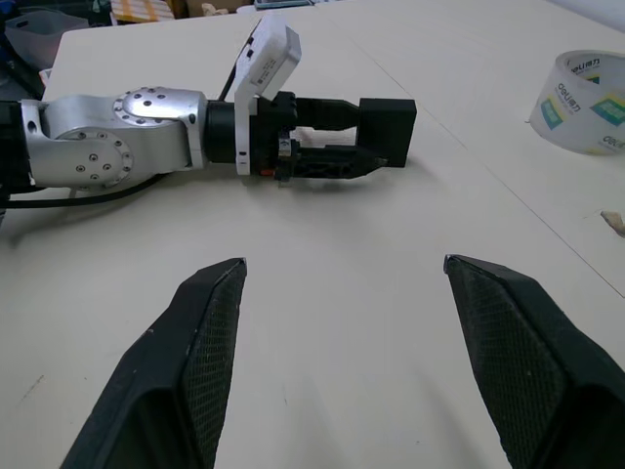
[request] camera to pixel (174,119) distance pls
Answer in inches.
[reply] ~10.9 in
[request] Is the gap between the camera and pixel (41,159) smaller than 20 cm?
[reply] nope
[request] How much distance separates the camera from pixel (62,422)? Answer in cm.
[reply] ~18.9 cm
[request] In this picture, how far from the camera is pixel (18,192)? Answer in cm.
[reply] ~26.8 cm
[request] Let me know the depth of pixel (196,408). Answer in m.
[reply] ~0.064 m
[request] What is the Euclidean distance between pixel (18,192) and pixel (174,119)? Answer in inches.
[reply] ~4.8 in
